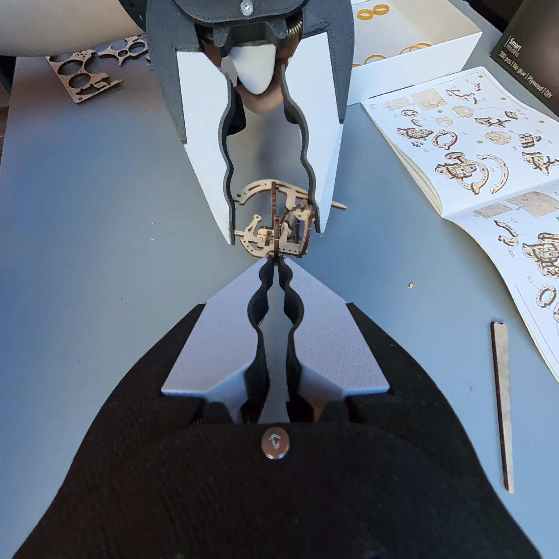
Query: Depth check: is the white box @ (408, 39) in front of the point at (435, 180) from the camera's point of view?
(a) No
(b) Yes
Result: (a) No
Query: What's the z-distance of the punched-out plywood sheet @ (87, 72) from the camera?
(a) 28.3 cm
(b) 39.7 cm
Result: (a) 28.3 cm
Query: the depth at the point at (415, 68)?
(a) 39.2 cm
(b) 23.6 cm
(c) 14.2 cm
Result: (b) 23.6 cm
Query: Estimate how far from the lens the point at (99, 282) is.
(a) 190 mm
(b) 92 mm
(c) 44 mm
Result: (a) 190 mm
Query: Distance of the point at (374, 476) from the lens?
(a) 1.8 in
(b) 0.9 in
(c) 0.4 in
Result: (a) 1.8 in
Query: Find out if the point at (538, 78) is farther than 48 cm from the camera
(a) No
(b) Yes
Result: (a) No
